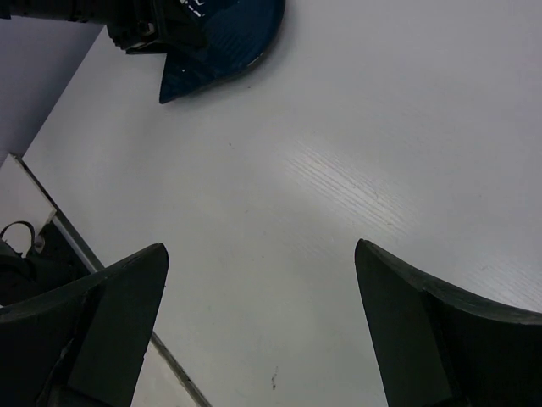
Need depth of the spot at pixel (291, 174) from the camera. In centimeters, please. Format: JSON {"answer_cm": 36.9}
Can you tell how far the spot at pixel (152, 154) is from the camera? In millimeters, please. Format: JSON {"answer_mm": 458}
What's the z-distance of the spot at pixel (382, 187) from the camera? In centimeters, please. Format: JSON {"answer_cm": 32.7}
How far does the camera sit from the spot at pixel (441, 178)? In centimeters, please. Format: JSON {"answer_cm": 30.7}
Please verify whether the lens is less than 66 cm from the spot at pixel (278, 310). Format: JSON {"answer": true}
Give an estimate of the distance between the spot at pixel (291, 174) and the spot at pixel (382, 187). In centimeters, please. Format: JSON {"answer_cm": 9.7}
